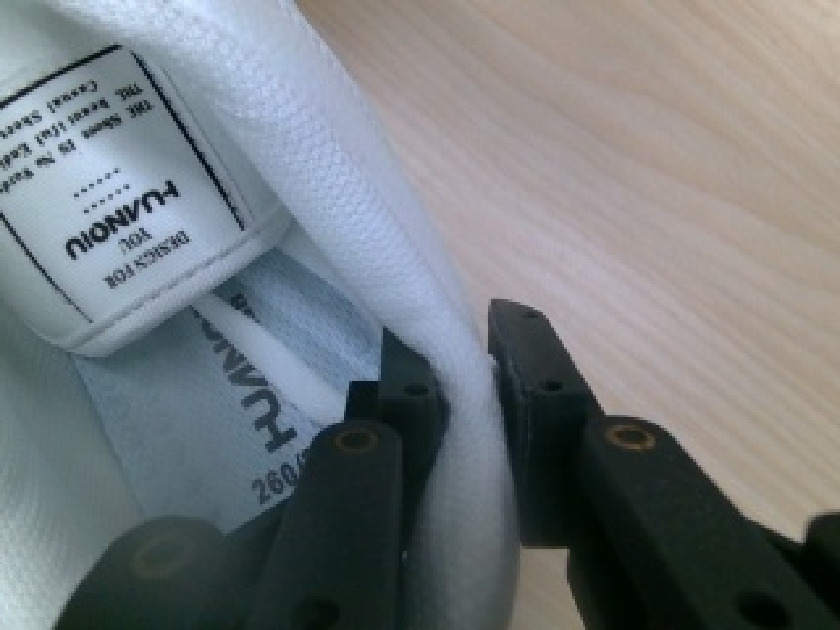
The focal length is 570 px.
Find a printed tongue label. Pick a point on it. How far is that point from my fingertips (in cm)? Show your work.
Where the fingertips would meet: at (456, 347), depth ≈ 11.2 cm
Printed tongue label: at (98, 171), depth ≈ 12.1 cm
Forward = object depth - fingertip depth = 12.1 - 11.2 = 0.9 cm
Right of the fingertips ≈ -7.6 cm
Down from the fingertips ≈ -3.7 cm
Straight-line distance = √(forward² + right² + down²) = √(0.9² + (-7.6)² + (-3.7)²) = 8.5 cm
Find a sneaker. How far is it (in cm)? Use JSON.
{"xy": [164, 227], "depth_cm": 12.8}
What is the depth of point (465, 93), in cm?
19.7
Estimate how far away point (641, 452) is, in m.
0.073
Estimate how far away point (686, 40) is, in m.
0.199
